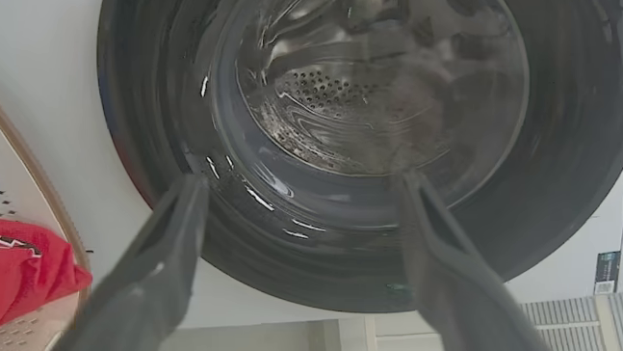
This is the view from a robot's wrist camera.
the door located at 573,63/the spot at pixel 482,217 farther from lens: The spot at pixel 482,217.
